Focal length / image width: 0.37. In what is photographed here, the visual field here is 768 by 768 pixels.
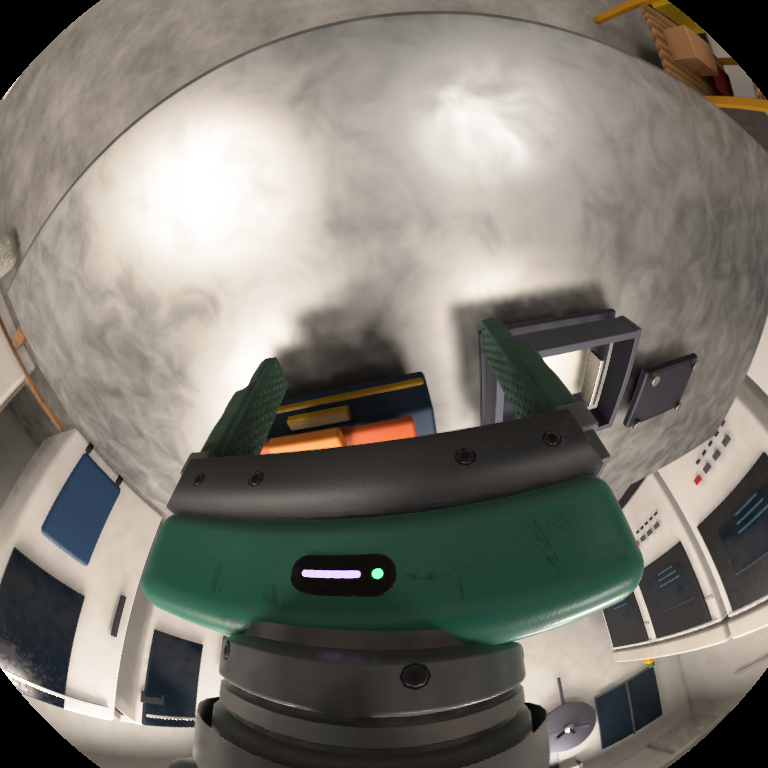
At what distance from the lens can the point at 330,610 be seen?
3.6 cm

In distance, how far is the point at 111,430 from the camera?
1.020 feet

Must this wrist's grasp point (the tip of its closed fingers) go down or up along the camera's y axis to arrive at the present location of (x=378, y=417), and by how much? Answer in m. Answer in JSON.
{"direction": "down", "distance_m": 0.040}

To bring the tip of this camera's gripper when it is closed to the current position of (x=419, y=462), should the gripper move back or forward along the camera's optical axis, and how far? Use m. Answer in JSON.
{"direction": "back", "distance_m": 0.092}

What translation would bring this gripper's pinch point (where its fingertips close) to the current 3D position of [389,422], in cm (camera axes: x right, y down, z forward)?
(0.7, 4.1, 2.7)

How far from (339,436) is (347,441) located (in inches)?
0.60

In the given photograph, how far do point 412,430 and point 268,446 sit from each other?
9.3 centimetres

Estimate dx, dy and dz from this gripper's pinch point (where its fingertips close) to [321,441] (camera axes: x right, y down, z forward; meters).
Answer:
(-0.035, 0.051, 0.016)

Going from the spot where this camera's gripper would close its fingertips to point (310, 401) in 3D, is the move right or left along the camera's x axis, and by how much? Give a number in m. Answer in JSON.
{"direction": "left", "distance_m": 0.058}

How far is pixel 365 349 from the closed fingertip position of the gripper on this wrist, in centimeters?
10.5

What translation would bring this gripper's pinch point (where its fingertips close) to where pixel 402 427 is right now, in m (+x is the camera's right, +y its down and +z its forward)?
(0.015, 0.044, 0.026)

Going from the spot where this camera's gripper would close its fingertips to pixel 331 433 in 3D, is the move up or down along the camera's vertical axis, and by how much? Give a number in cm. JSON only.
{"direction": "down", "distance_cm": 4.6}

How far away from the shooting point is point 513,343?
0.373 feet

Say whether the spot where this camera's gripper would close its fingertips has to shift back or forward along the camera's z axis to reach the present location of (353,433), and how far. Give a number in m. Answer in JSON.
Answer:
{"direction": "forward", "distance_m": 0.028}

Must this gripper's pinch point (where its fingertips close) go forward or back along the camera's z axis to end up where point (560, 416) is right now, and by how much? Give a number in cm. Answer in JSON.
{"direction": "back", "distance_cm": 9.1}

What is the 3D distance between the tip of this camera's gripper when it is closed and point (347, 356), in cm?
11.1

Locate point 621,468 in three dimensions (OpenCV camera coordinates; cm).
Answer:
(48.1, 17.1, 42.5)

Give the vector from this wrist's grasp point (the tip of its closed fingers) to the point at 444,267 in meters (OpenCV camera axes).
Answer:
(0.051, -0.076, 0.062)

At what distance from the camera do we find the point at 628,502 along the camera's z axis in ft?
7.491
